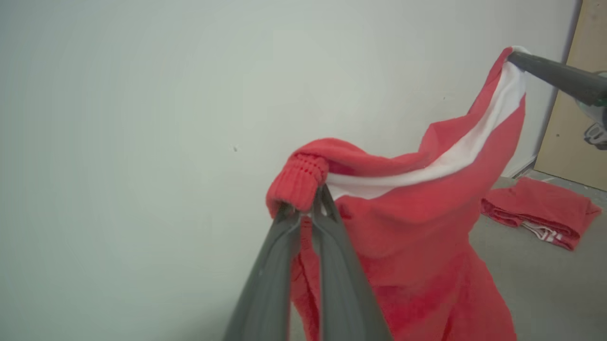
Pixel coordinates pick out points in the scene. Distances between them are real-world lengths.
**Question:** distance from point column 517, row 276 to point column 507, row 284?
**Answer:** Around 28mm, point to point.

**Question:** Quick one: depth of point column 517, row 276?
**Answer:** 362mm.

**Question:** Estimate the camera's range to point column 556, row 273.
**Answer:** I'd estimate 351mm.

